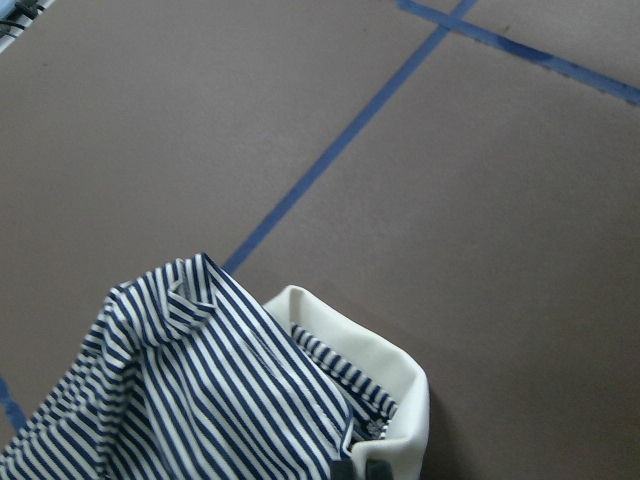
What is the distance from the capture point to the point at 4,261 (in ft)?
1.188

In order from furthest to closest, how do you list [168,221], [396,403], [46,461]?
[168,221]
[46,461]
[396,403]

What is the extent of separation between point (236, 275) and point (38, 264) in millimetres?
170

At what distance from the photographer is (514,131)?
0.278 meters

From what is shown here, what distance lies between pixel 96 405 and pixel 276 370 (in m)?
0.103

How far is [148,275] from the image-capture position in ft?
0.881

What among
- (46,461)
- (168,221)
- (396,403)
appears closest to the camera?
(396,403)

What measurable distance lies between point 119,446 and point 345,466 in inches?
5.81

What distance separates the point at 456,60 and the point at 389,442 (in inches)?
9.76

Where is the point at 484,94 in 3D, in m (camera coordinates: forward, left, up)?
(0.295, -0.104, 0.092)

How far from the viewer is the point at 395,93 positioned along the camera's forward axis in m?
0.317

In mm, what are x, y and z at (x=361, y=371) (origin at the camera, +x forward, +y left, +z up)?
(232, -20, -67)

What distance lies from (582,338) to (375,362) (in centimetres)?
10.0

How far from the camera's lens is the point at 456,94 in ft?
0.989

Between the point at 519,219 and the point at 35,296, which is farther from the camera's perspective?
the point at 35,296

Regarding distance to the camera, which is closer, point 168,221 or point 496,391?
point 496,391

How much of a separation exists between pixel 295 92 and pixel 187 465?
25.4 cm

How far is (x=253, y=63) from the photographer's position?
37.1 centimetres

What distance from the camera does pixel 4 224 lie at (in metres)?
0.380

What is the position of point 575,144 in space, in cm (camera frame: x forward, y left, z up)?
(26.3, -14.5, 5.4)

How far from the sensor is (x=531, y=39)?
0.301 m

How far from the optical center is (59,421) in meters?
0.258
